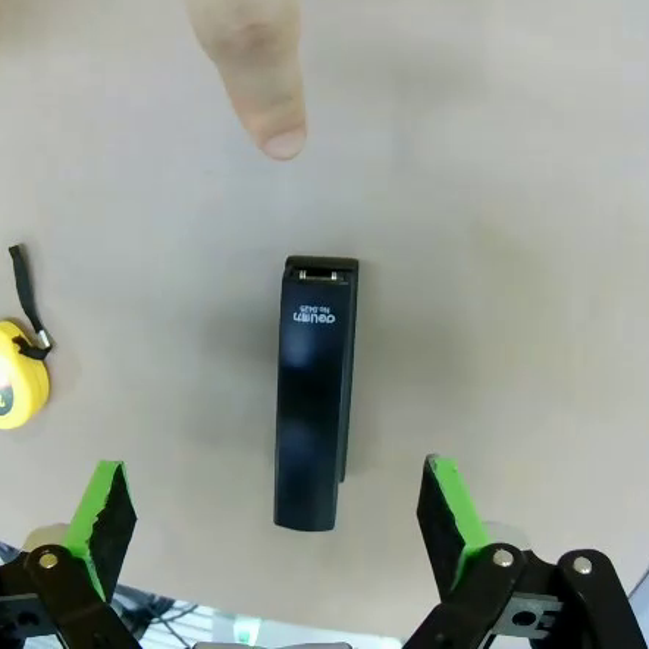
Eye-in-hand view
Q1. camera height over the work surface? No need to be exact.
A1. The camera is at 23 cm.

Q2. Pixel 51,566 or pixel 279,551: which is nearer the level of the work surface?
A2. It's pixel 279,551.

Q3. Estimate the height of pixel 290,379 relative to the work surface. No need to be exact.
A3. Its height is 4 cm.

